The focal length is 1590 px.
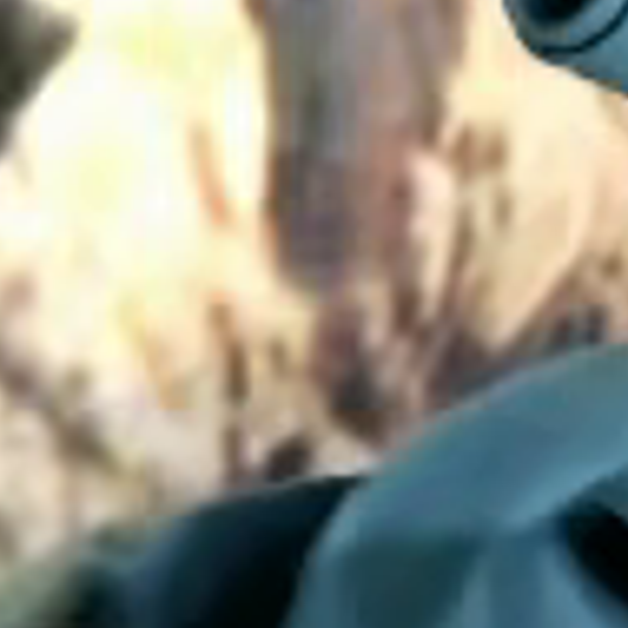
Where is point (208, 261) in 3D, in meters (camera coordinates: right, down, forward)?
(-0.014, -0.007, 0.216)

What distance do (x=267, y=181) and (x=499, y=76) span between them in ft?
0.13

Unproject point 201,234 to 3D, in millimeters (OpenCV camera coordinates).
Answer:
(-15, -11, 214)

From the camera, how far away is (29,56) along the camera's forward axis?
0.19m

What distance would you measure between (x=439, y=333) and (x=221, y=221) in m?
0.04

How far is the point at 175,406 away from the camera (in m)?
0.22

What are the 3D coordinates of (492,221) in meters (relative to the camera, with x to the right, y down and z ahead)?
(0.027, -0.014, 0.238)

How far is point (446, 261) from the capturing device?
23.6 centimetres

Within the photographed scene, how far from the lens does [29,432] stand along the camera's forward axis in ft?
0.69

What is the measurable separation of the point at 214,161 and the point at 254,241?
13mm

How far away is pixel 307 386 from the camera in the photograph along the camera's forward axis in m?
0.23

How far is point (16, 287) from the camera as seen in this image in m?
0.20

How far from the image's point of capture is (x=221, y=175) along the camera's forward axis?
0.698ft

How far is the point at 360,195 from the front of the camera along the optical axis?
225mm

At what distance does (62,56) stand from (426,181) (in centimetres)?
5.9

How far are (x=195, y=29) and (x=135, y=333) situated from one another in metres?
0.04

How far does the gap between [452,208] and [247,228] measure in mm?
34

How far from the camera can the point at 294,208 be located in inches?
8.67
